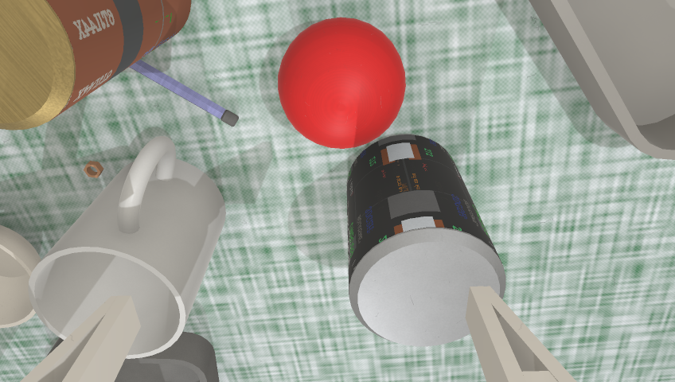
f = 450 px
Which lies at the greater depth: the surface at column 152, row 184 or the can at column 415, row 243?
The surface at column 152, row 184.

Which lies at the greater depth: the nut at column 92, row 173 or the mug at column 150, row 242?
The nut.

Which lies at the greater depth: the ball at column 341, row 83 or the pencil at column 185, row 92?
The pencil.

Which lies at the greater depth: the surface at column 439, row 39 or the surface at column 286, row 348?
The surface at column 286, row 348.

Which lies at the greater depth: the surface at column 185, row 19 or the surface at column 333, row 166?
The surface at column 333, row 166.

